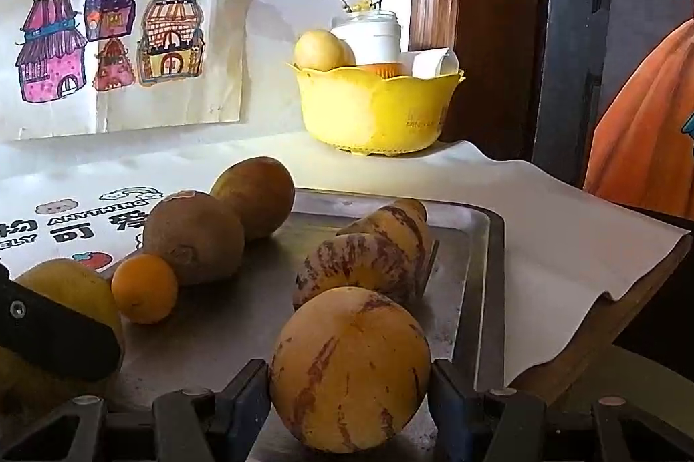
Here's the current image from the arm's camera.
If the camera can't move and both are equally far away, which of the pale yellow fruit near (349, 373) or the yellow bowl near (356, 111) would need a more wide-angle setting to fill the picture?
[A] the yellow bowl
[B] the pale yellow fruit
[A] the yellow bowl

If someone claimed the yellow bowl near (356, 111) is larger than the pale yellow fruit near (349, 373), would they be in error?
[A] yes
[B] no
[B] no

